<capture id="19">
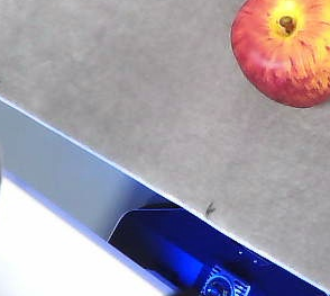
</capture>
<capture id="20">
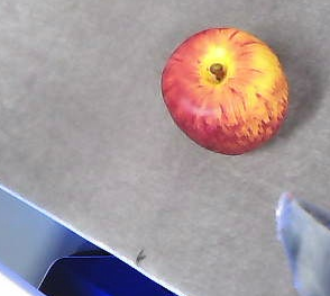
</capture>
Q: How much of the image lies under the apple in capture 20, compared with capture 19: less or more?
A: less
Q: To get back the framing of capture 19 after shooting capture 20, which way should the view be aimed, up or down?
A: down
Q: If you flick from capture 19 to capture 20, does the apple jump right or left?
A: left
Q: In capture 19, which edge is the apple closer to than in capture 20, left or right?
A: right
